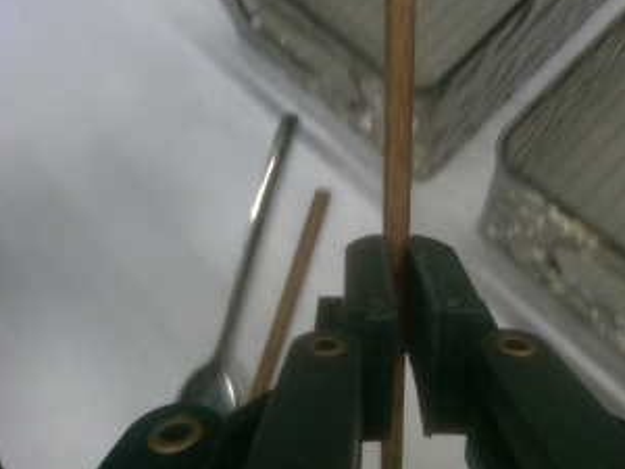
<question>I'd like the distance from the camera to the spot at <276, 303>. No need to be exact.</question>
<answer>about 22 cm</answer>
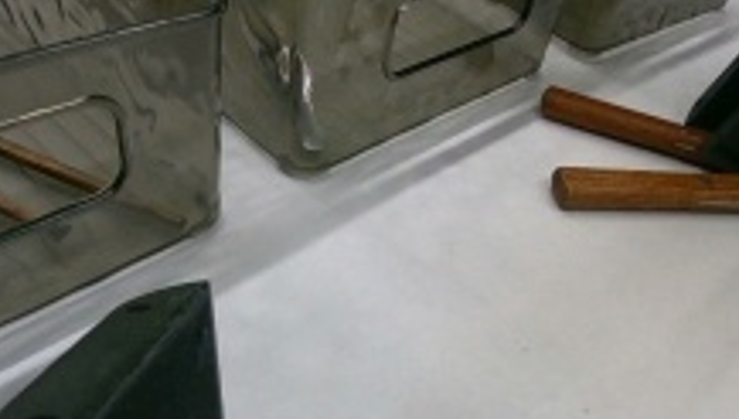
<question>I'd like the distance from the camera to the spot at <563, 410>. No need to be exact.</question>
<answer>about 20 cm</answer>
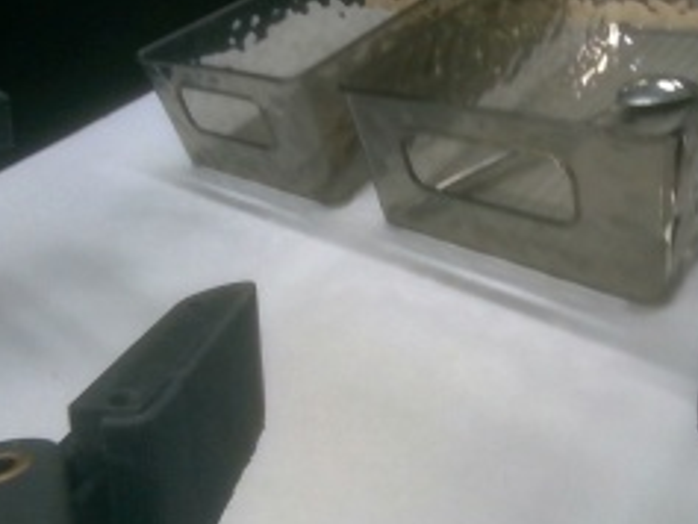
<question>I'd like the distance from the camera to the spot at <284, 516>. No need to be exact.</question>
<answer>about 22 cm</answer>
